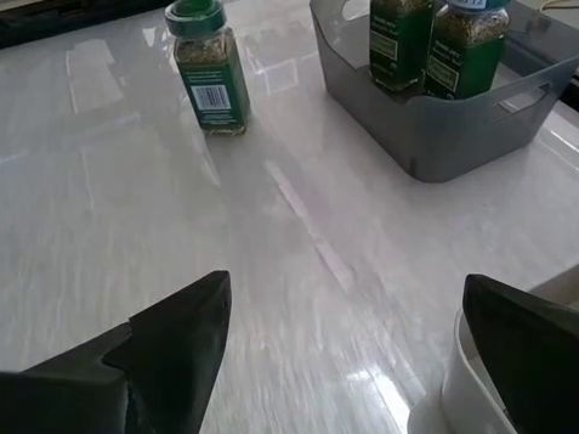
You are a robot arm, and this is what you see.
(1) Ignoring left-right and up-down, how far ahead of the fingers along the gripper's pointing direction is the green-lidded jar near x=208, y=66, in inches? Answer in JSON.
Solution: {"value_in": 9.2}
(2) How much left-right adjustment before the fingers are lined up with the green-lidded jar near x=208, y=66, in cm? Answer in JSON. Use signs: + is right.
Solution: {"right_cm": -9.1}
